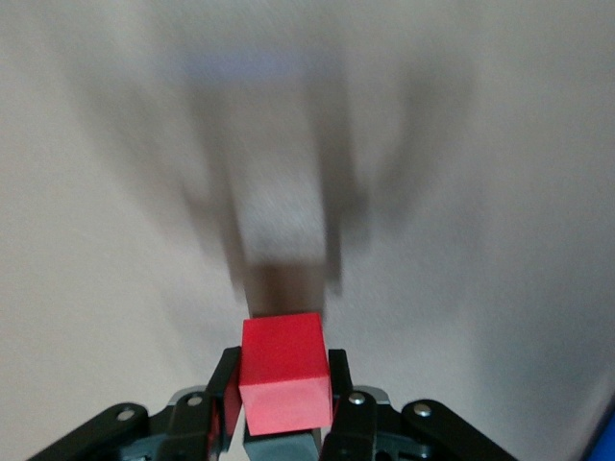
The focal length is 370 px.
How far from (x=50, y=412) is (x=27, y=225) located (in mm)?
136

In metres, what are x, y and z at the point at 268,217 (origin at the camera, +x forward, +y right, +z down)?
(0.167, -0.019, -0.006)

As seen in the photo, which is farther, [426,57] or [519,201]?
[519,201]

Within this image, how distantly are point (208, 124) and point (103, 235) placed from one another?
7.4cm

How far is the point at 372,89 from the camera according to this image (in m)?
0.141

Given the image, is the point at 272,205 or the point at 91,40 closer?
the point at 91,40

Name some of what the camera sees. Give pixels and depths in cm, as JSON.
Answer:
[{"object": "red cube", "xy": [282, 374], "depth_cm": 14.1}]

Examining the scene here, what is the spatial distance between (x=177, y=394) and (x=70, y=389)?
0.139 metres

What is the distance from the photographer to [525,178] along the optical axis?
0.529 ft

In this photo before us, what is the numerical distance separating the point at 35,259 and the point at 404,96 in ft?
0.595

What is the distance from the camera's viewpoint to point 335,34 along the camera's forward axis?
131 mm

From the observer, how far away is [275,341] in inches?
6.10

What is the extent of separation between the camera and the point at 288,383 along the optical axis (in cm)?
13.9

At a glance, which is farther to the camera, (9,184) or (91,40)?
(9,184)

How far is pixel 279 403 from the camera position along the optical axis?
14.4 centimetres

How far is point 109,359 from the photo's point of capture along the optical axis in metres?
0.210

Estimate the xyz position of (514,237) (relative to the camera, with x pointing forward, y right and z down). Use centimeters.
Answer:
(17.7, 9.8, 0.3)

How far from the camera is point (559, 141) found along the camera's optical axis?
15.3cm
